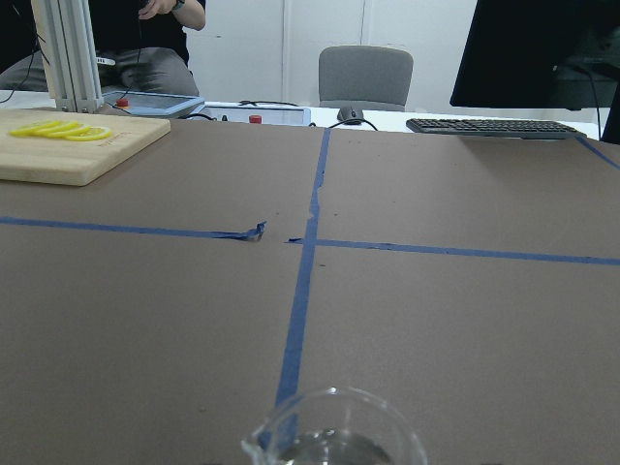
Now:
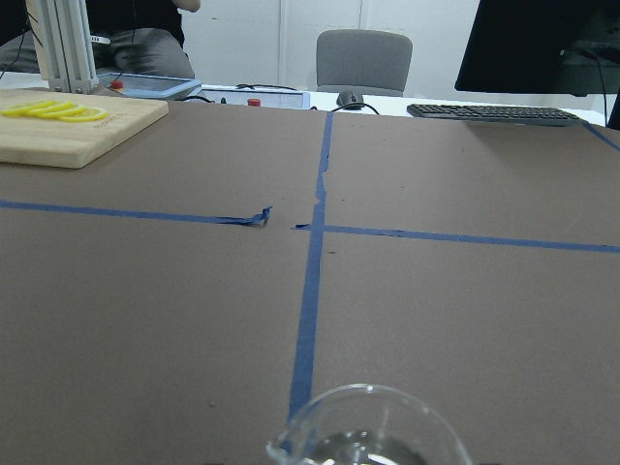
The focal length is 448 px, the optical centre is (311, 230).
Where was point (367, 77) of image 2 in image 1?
[369, 92]
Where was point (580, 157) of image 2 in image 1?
[571, 170]
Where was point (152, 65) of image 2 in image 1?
[157, 83]
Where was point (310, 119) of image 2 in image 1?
[308, 135]
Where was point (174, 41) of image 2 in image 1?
[179, 59]
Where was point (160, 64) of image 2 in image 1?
[165, 82]
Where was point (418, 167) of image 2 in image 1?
[410, 181]
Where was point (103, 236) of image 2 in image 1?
[104, 251]
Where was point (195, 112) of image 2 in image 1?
[196, 130]
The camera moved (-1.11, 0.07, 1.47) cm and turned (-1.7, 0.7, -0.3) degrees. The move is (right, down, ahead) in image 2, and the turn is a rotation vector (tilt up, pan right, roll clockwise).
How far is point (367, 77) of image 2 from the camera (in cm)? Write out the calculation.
Same point in image 1: (369, 92)
Lens distortion: small
With the camera's turn undone = (369, 92) rotated by (1.7, -0.7, 0.3) degrees = (365, 78)
Disparity in x = 365 − 367 = -2 px, too small to triangulate
Depth ≈ 211.1 cm
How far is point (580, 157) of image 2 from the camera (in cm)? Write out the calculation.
Same point in image 1: (571, 170)
Lens distortion: small
With the camera's turn undone = (571, 170) rotated by (1.7, -0.7, 0.3) degrees = (565, 158)
Disparity in x = 565 − 580 = -15 px
Pixels from centre = 565 − 311 = 254 px
Depth = (focal length × move right − pixels from centre × move ahead) / disparity = (448 × (-1.11) − 254 × 1.47) / (-15) = (-497.28 − 373.38) / (-15) = -870.66 / (-15) = 58.0 cm
